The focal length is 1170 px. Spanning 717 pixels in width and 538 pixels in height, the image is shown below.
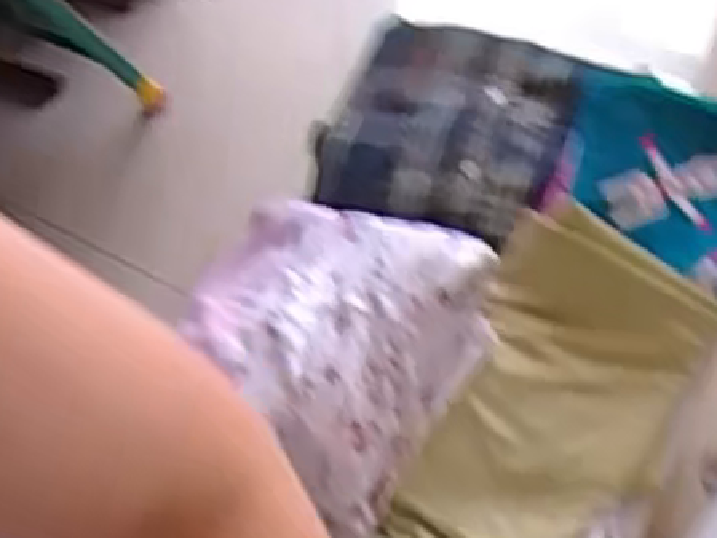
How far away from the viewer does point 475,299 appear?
854mm

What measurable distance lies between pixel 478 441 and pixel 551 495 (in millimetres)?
62

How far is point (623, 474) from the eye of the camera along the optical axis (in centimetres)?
79.5

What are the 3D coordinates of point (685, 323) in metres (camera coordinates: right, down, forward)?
(0.233, 0.039, 0.834)

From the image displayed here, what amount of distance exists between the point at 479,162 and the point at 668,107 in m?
0.148

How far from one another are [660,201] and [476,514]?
0.275 m

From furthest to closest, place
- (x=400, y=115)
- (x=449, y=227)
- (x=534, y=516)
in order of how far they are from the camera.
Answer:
(x=400, y=115)
(x=449, y=227)
(x=534, y=516)

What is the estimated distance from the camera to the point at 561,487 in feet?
2.582

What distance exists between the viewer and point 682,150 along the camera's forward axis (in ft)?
2.998

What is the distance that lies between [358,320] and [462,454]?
0.387ft

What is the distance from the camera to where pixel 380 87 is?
3.276ft

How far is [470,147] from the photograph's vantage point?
36.56 inches

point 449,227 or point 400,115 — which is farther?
point 400,115

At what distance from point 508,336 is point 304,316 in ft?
0.489

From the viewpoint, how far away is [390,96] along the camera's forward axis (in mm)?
988

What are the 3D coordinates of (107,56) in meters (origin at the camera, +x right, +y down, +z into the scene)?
(-0.281, -0.237, 1.329)

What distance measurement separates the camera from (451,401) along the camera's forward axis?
31.83 inches

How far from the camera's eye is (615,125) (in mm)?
916

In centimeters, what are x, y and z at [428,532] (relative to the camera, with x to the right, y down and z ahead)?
(4.8, 18.0, 78.9)

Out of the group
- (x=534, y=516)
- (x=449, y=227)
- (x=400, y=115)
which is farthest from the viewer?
(x=400, y=115)

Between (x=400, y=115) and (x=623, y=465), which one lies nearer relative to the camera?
(x=623, y=465)

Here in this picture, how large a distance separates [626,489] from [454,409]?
0.129m
